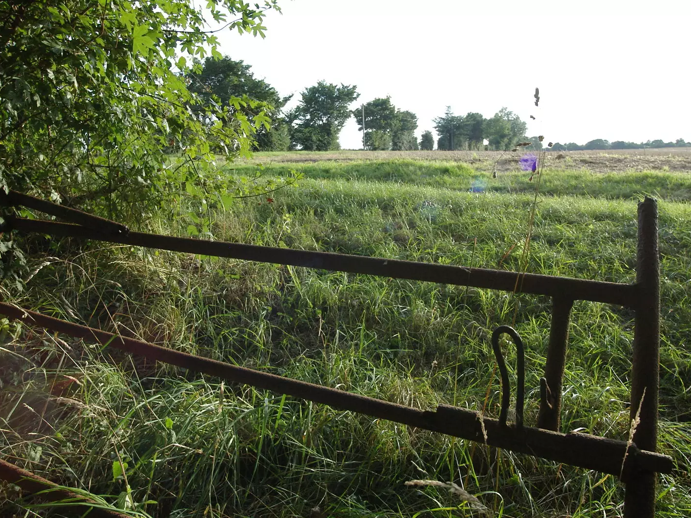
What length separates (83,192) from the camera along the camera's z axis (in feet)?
10.7

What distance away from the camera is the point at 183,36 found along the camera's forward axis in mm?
2867

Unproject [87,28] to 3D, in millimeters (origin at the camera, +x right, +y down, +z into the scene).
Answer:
(-1364, -1219, 2286)

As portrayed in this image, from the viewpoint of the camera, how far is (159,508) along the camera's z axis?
70.4 inches

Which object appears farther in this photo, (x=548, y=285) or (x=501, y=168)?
(x=501, y=168)

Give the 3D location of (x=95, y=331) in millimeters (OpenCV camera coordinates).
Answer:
(-900, 260, 1563)

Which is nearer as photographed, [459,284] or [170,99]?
[459,284]

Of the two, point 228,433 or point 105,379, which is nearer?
point 228,433

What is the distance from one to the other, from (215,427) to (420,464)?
0.96m

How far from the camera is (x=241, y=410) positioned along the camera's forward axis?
7.33 ft

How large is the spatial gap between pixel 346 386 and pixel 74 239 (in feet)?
8.64

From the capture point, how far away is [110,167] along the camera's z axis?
9.73 ft

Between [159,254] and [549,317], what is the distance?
3.05m

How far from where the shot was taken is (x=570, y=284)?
1.05 m

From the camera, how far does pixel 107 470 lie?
6.26 ft

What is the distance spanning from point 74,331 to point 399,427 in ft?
4.77

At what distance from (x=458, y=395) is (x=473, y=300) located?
1.13 meters

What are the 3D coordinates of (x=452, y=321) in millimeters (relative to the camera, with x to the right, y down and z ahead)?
(751, 443, 3128)

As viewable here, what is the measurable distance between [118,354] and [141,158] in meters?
1.33

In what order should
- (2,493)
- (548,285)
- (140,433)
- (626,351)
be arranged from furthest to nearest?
(626,351), (140,433), (2,493), (548,285)

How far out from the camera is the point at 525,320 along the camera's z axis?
3.22 m

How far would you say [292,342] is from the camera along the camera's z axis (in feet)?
10.1

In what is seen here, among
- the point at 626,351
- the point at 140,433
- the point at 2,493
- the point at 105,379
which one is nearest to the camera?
the point at 2,493
